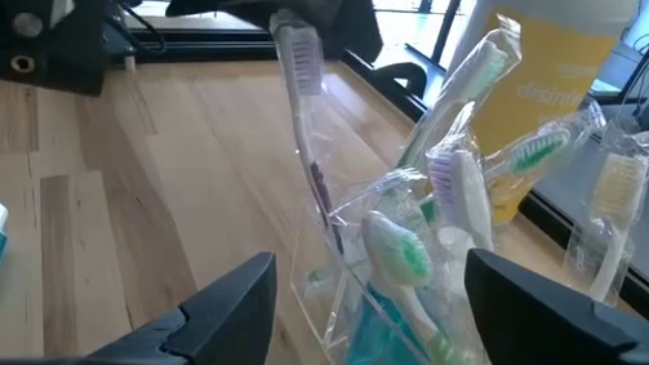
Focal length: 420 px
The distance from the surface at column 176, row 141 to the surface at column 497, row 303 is thirty-eight centimetres.
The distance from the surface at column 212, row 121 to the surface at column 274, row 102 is nine centimetres.
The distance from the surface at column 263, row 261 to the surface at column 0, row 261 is twenty-six centimetres.
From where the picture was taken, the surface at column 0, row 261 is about twenty-seven centimetres away.
